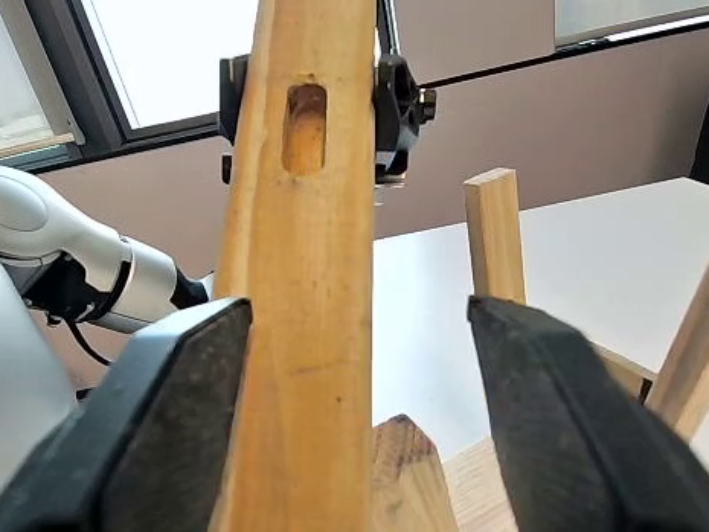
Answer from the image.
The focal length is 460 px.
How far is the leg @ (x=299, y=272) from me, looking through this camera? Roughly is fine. It's about 12 centimetres away.
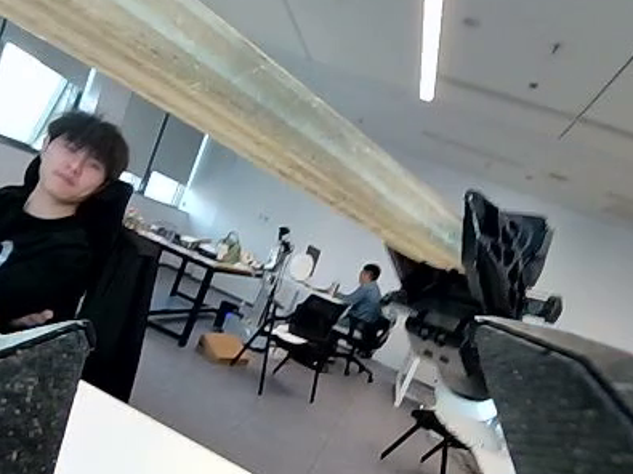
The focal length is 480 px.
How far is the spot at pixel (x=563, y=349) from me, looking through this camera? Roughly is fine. It's about 7 centimetres away.
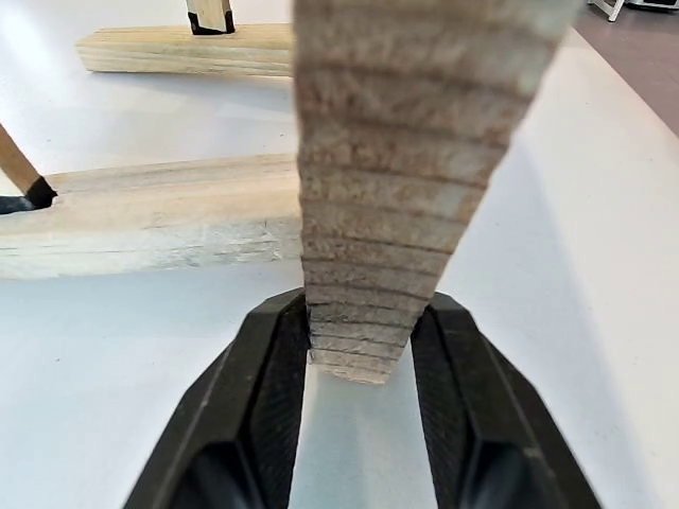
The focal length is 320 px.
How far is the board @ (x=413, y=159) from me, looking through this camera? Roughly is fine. It's about 5 centimetres away.
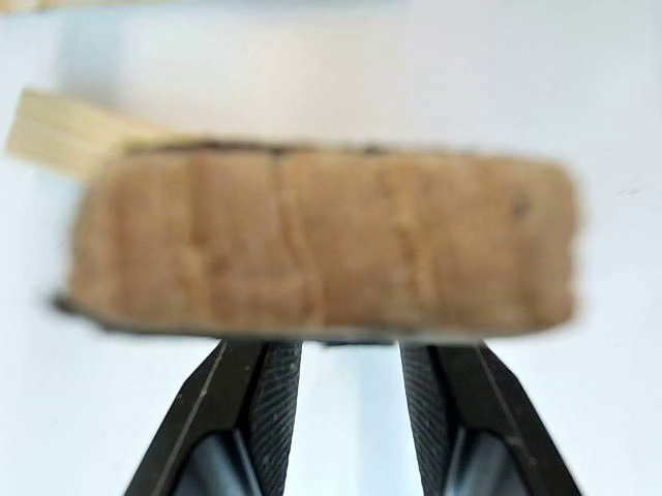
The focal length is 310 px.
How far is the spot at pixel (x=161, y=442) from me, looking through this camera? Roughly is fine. It's about 6 centimetres away.
